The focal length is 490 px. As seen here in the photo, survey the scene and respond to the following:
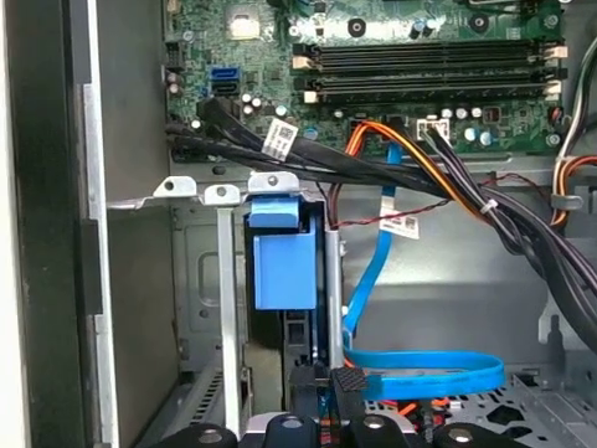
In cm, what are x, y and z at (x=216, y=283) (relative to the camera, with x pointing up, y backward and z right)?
(-3.9, -32.8, -5.4)

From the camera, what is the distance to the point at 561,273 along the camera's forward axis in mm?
219

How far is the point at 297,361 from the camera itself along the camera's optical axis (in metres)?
0.179

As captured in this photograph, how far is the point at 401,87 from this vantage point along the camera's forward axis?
288 millimetres

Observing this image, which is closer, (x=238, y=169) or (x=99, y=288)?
(x=99, y=288)

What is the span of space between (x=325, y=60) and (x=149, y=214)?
13.8 centimetres

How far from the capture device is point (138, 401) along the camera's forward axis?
236mm

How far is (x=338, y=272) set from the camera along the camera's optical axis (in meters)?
0.183

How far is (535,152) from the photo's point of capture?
306mm

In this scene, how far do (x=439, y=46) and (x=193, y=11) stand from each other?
153mm

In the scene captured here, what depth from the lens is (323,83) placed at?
29.1cm

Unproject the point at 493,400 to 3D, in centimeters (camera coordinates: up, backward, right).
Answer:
(-10.7, -30.4, 11.8)

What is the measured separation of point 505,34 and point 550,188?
9.9cm

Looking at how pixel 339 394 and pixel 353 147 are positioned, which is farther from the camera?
pixel 353 147

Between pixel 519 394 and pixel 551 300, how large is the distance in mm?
76

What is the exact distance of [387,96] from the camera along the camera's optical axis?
28.8 centimetres

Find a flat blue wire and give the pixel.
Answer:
[427,385]

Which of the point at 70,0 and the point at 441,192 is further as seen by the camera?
the point at 441,192
